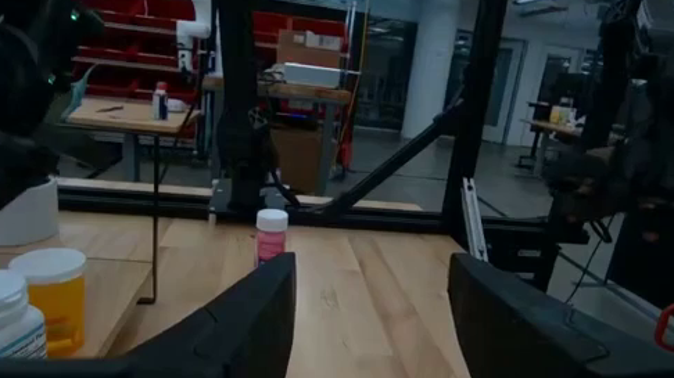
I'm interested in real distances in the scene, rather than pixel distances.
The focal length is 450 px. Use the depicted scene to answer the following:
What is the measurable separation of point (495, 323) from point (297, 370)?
354 mm

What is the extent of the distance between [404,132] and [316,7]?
1.626 meters

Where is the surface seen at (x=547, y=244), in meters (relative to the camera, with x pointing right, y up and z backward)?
(0.400, -0.106, -0.846)

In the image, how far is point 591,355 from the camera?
60 millimetres

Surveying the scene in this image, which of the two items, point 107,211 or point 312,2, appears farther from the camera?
point 312,2

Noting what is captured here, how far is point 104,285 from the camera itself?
420 millimetres

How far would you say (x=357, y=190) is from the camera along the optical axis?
0.787 metres

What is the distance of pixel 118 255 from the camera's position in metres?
0.580

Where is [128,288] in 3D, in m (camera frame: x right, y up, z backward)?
(-0.198, -0.095, -0.424)

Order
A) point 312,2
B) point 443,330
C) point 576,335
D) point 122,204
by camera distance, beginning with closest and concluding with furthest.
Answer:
point 576,335, point 443,330, point 122,204, point 312,2

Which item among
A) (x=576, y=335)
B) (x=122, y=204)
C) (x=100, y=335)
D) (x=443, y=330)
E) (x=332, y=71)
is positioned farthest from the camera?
(x=332, y=71)

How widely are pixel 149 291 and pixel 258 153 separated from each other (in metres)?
0.301

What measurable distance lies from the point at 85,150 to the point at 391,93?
186.62 inches

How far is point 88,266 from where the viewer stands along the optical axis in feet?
1.480

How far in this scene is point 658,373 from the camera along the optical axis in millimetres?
48

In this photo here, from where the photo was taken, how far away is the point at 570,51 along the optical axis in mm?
4721

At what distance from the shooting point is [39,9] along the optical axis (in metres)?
0.352

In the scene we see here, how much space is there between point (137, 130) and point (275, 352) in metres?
2.214

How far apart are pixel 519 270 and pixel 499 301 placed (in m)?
0.828

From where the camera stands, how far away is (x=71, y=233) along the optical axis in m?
0.629

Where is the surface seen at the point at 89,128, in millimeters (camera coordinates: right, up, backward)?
(-1118, 275, -2028)

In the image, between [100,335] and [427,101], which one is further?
[427,101]
